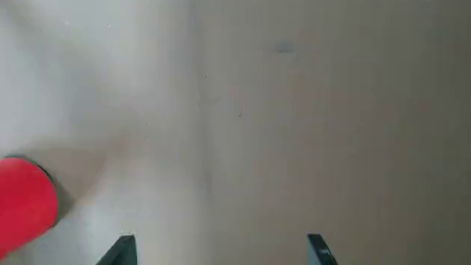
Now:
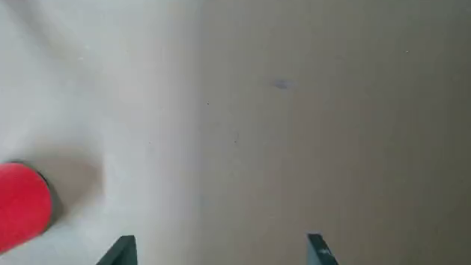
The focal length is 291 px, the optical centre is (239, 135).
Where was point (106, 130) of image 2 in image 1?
[103, 116]
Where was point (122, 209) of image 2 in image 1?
[130, 197]
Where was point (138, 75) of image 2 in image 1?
[131, 53]
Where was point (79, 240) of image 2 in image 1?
[90, 232]
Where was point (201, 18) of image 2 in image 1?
out of view
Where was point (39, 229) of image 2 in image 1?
[47, 225]
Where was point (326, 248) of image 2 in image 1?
on the gripper
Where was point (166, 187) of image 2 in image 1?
[173, 171]
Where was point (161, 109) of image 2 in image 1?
[159, 88]
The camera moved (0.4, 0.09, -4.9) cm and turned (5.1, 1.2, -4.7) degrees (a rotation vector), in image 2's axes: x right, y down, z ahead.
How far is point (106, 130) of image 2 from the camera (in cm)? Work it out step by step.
In image 1: (103, 116)
Lens distortion: small
With the camera's turn undone = (103, 116) rotated by (-5.1, -1.2, 4.7) degrees = (97, 130)
Disparity in x = 97 - 106 = -9 px, too small to triangulate
Estimated depth: about 64.5 cm
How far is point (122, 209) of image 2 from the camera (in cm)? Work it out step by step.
In image 1: (130, 197)
Lens distortion: small
With the camera's turn undone = (130, 197) rotated by (-5.1, -1.2, 4.7) degrees = (115, 216)
Disparity in x = 115 - 122 = -7 px, too small to triangulate
Estimated depth: about 65.3 cm
